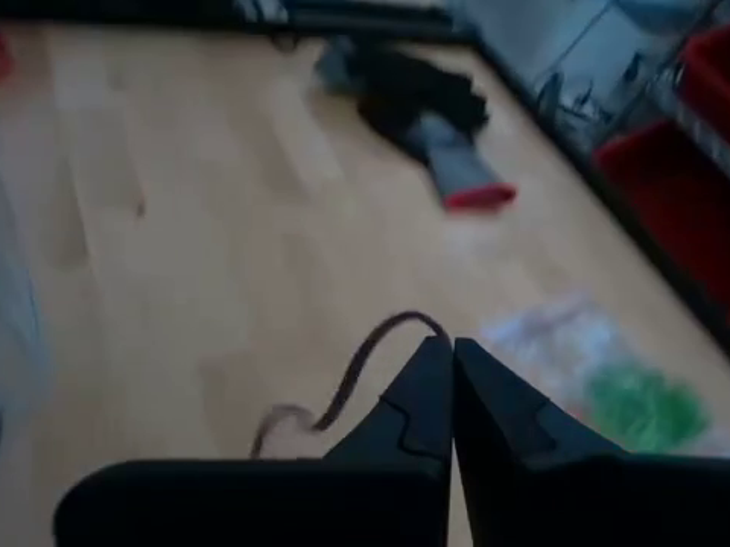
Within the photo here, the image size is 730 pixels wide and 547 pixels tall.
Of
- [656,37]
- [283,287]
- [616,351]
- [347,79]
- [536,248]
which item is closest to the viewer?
[283,287]

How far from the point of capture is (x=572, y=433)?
0.203 feet

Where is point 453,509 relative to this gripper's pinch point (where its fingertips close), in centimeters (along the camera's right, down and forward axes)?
(3.8, 13.1, 20.0)

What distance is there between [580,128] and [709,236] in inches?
45.20

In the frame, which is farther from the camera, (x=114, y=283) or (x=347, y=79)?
(x=347, y=79)

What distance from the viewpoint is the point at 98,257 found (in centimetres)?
34.8

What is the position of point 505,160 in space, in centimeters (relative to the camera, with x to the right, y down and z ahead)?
(16.3, -13.1, 56.3)

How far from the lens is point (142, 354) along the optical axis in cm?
31.6

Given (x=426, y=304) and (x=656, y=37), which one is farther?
(x=656, y=37)

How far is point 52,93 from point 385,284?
0.320 metres

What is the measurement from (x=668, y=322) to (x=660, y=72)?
105.2 centimetres

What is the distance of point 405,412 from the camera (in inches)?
2.74

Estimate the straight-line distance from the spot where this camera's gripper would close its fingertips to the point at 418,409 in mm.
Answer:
39

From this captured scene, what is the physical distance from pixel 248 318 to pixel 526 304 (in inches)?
9.42

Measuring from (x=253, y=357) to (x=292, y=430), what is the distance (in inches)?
2.20

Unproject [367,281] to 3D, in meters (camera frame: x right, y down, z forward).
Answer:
(0.003, 0.007, 0.399)

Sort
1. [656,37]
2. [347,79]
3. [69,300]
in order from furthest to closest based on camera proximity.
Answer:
[656,37], [347,79], [69,300]

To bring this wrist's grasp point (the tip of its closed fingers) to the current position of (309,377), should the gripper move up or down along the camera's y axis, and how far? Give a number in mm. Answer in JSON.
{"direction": "down", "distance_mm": 51}

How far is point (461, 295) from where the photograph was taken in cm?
41.9

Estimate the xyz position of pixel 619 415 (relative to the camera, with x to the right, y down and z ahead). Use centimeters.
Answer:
(17.9, 10.0, 33.5)

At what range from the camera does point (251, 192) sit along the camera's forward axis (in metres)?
0.422

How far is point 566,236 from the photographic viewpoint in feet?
1.670

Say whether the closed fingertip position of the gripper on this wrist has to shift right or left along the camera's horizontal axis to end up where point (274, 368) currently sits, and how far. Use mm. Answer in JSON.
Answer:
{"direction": "left", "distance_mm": 78}

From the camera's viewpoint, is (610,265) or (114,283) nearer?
(114,283)

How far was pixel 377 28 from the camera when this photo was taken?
0.629 metres

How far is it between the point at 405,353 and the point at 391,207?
15.2 cm

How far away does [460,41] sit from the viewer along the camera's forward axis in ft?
2.281
